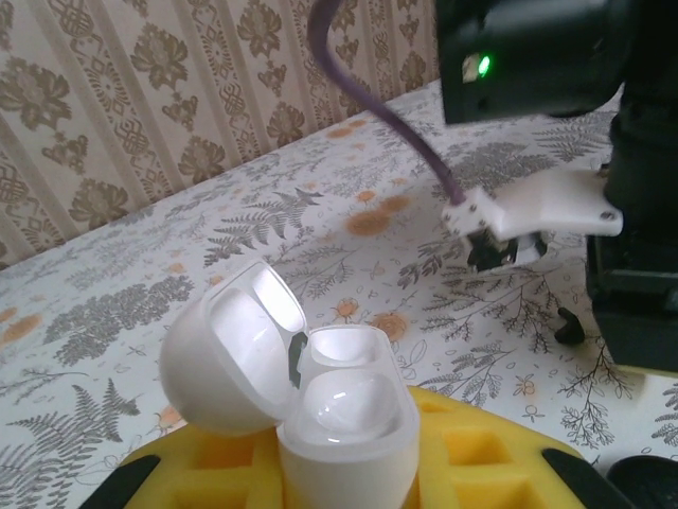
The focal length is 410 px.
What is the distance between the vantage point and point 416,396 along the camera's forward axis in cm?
8.0

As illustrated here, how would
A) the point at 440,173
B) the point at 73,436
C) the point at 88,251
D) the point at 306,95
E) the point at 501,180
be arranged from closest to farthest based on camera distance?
the point at 440,173 → the point at 73,436 → the point at 501,180 → the point at 88,251 → the point at 306,95

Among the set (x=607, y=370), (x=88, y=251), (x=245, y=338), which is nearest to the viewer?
(x=245, y=338)

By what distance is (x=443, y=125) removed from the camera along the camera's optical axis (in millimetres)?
580

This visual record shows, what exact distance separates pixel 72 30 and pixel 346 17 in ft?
1.230

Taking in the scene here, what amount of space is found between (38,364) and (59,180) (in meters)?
0.244

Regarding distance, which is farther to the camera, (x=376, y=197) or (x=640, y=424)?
(x=376, y=197)

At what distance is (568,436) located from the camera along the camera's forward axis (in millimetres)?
212

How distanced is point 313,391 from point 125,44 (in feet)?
1.766

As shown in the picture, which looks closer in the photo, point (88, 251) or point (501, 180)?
point (501, 180)

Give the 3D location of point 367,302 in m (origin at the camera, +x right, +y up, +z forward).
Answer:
(0.019, -0.037, 0.320)

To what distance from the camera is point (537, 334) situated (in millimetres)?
267

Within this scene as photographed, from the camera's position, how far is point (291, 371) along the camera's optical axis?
0.070 meters

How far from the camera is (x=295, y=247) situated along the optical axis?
0.400 m

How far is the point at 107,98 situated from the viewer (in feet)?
1.560

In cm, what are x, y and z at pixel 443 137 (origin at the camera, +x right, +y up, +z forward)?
(13.4, 15.7, 54.9)

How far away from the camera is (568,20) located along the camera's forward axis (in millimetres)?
133

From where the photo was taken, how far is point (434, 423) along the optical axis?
0.070 metres

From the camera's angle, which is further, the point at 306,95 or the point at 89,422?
the point at 306,95

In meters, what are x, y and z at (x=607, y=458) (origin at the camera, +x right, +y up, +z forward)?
(0.130, -0.100, 0.200)

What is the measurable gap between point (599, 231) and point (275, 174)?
0.431 metres

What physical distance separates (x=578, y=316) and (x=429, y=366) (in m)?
0.107

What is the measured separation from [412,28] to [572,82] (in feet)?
2.191
